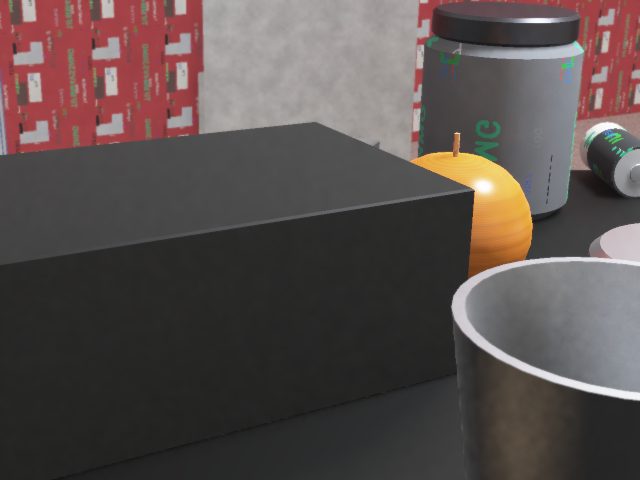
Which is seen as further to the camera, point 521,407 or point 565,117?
point 565,117

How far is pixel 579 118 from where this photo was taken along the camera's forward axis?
4.73 m

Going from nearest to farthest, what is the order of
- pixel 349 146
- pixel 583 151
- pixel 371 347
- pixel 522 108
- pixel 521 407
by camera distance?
pixel 521 407, pixel 371 347, pixel 349 146, pixel 522 108, pixel 583 151

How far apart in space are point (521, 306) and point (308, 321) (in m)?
0.09

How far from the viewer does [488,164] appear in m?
0.42

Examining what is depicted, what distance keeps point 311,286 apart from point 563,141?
26.1 centimetres

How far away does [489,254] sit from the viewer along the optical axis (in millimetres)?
408

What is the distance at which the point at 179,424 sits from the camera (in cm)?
32.1

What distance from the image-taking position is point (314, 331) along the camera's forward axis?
0.34 m

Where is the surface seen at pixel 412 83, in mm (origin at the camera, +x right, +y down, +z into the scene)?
(315, -532, 3375)

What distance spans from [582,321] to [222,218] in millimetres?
116

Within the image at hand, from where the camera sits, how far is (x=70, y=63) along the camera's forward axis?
338.6 cm

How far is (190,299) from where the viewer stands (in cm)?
30.9

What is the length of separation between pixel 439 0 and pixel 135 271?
3.97 m

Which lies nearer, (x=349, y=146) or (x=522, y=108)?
(x=349, y=146)

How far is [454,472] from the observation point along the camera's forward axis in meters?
0.32

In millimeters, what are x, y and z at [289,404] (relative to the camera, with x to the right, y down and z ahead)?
(-10, 57, 342)
